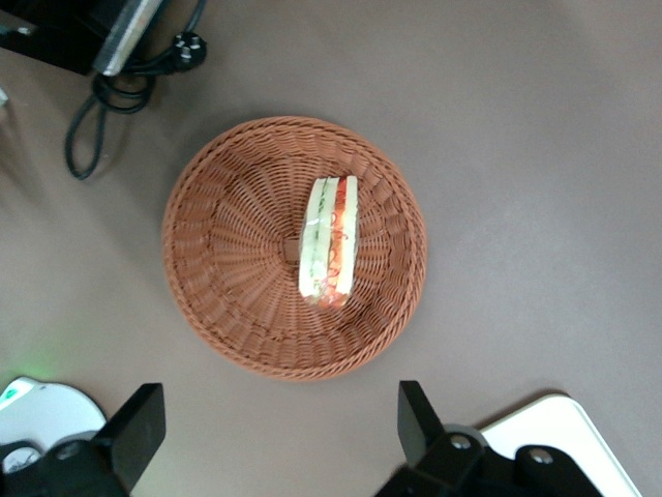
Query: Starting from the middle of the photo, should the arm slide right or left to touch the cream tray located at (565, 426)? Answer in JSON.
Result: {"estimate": "right"}
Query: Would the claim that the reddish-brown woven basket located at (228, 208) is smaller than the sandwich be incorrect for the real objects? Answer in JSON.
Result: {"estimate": "yes"}
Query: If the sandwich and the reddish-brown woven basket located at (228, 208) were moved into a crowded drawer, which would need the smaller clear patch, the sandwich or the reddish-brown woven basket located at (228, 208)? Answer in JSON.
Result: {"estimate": "the sandwich"}
